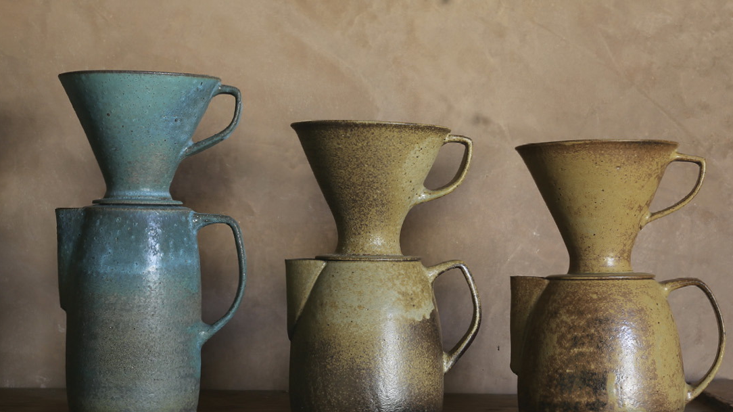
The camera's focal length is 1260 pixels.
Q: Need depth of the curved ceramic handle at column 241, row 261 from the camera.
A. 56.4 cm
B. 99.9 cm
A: B. 99.9 cm
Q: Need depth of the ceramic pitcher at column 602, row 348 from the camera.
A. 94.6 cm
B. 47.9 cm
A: A. 94.6 cm
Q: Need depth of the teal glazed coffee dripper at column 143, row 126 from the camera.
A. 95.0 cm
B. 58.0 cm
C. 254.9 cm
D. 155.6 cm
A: A. 95.0 cm
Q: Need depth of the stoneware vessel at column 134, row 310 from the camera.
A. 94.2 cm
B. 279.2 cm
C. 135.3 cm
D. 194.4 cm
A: A. 94.2 cm
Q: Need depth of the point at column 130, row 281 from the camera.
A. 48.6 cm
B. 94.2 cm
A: B. 94.2 cm
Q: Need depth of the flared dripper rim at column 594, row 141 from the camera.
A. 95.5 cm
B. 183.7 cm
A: A. 95.5 cm
